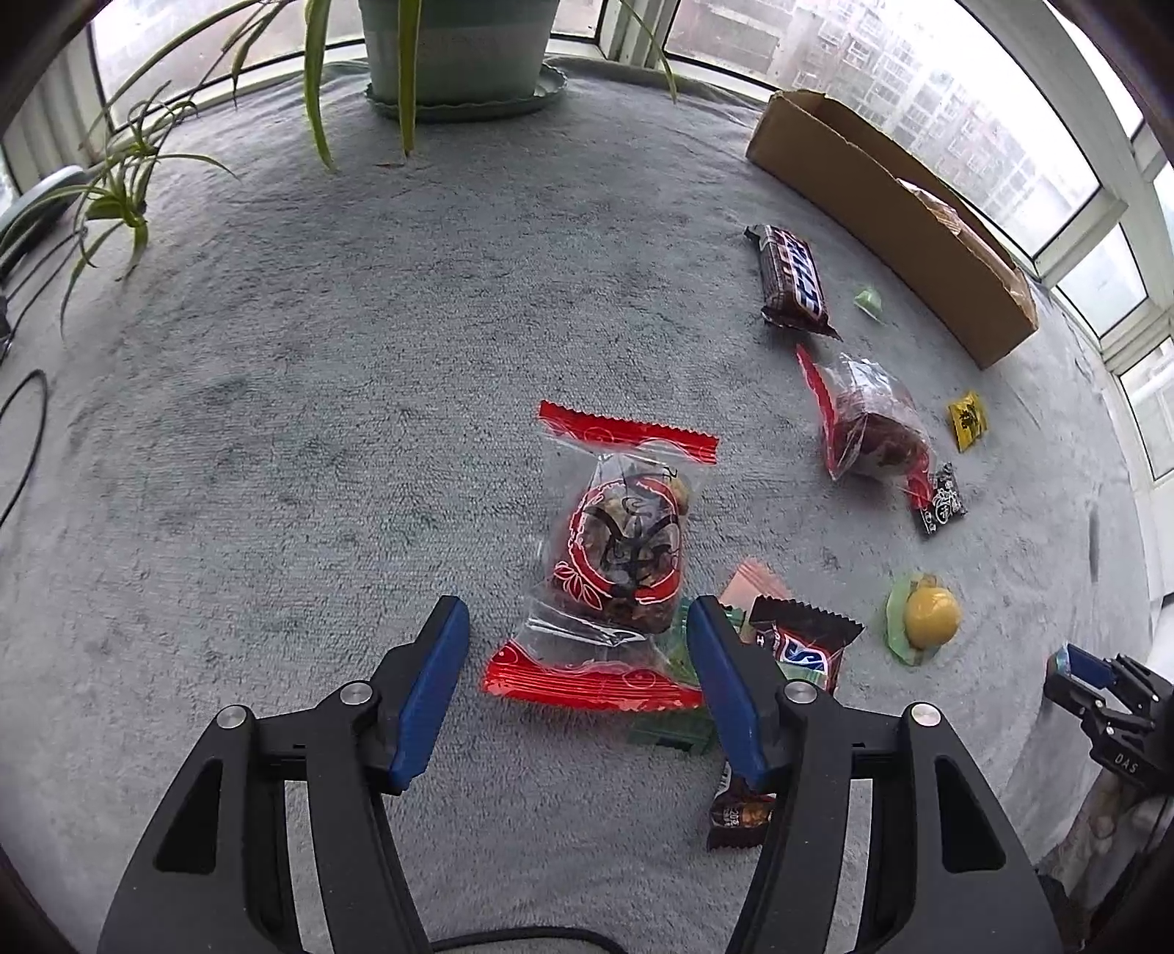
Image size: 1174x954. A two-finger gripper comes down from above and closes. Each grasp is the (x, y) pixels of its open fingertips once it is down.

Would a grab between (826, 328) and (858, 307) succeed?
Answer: No

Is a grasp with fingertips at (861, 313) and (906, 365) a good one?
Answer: No

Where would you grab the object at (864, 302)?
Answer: [[842, 285], [889, 334]]

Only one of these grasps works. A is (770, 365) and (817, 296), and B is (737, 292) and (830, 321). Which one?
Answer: B

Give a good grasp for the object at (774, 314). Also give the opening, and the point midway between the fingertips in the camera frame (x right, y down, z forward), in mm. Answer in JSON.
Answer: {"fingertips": [[726, 276], [836, 313]], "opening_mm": 67, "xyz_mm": [102, -95, 190]}

